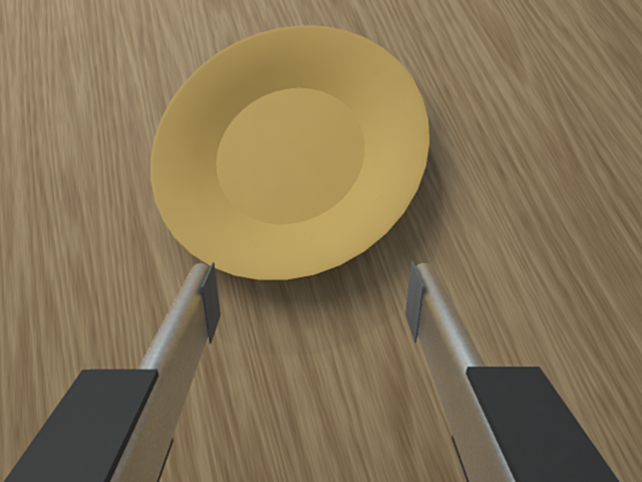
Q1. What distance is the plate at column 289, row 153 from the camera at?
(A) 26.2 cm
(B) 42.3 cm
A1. A

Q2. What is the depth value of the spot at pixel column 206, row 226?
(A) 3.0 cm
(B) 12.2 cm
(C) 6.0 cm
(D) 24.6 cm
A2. D

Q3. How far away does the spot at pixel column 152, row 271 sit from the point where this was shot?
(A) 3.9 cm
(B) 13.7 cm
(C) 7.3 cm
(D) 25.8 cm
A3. D

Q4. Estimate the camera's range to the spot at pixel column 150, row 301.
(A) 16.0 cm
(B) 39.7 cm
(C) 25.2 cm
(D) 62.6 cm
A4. C

